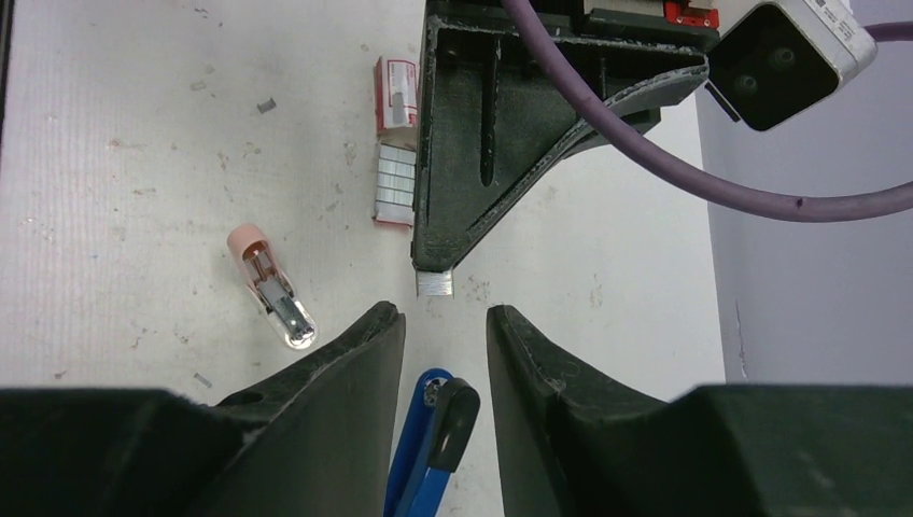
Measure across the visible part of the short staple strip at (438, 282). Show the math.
True size ≈ 1.2 cm
Endpoints: (417, 284), (452, 282)
Size in pixels = √((452 − 417)² + (284 − 282)²) = 35 px
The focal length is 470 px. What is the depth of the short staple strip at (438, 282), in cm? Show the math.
Depth = focal length × true size ÷ size in pixels = 470 × 1.2 ÷ 35 = 16.1 cm
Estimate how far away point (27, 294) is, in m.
0.291
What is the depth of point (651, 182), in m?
0.572
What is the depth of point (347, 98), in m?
0.406
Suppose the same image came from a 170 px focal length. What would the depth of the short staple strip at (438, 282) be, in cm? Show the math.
Depth = focal length × true size ÷ size in pixels = 170 × 1.2 ÷ 35 = 5.8 cm
